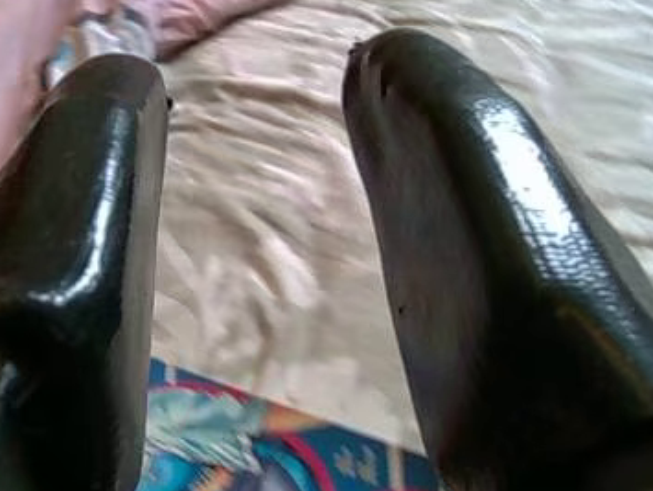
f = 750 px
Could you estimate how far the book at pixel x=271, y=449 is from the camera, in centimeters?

Seen from the camera, the book at pixel x=271, y=449 lies at a depth of 37.3 centimetres.

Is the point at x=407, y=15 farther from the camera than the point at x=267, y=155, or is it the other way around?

Seen from the camera, of the point at x=407, y=15 and the point at x=267, y=155 the further one is the point at x=407, y=15.

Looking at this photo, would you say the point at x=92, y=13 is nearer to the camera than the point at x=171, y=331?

no

